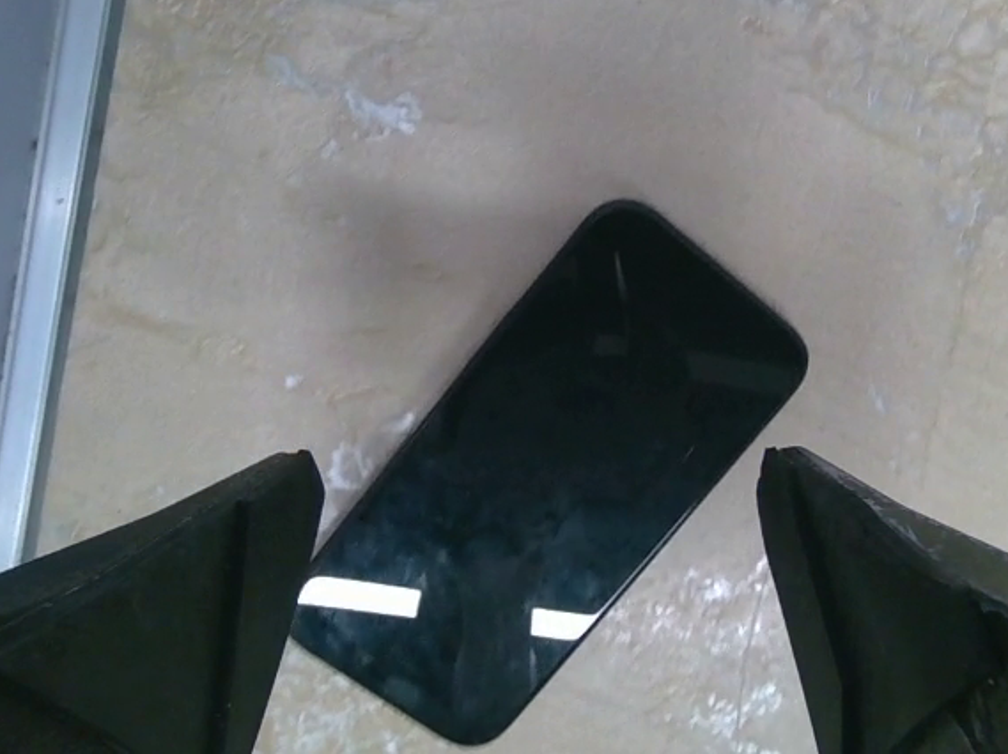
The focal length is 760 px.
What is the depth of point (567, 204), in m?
0.193
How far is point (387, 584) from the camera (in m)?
0.204
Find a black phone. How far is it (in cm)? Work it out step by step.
Pixel: (624, 383)
Opposite edges: (372, 691), (720, 267)
Apparent size = √((720 - 372)² + (691 - 267)²) = 549 px
Real size ≈ 14.9 cm
Depth = focal length · real size / apparent size = 760 · 14.9 / 549 = 20.6 cm
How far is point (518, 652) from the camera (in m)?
0.211
